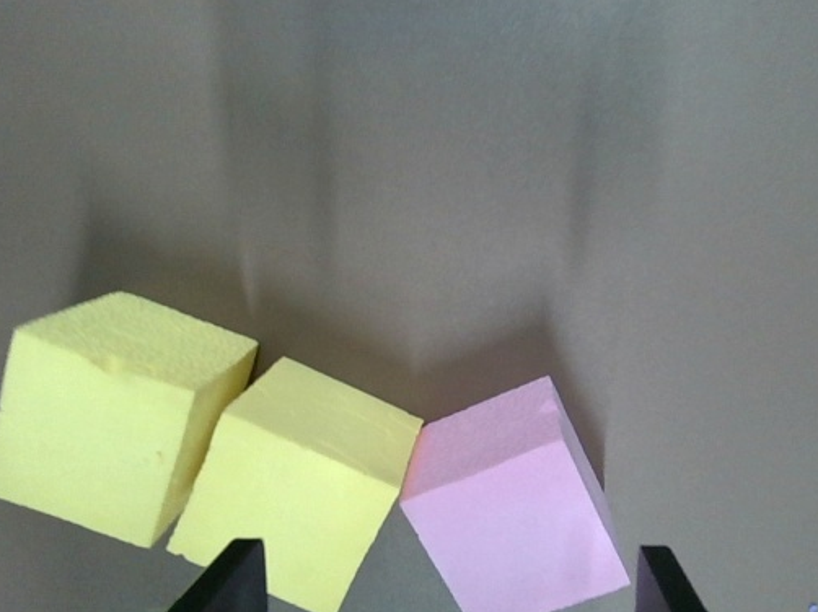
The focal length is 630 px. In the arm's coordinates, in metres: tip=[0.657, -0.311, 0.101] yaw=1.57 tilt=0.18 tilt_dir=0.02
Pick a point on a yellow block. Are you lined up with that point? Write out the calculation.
Yellow block: pixel (303, 469)
Spot straight below the gripper: (460, 489)
Offset right in the image ≈ -0.052 m
Offset up in the image ≈ 0.008 m
Image right, in the arm's axes = (cos(yaw), sin(yaw)) = (cos(1.57), sin(1.57)) = (0.001, 1.000)
Image up, in the arm's axes = (-sin(yaw), cos(yaw)) = (-1.000, 0.001)
Move = offset right × image right + offset up × image up = -0.052 × (0.001, 1.000) + 0.008 × (-1.000, 0.001) = (-0.008, -0.052) m
New position = tip + move = (0.657, -0.311) + (-0.008, -0.052) = (0.649, -0.363) m
Length of the move = √((-0.008)² + (-0.052)²) = 0.053 m
Lined up (within 0.02 m)? 0.053 ≥ 0.02, so no
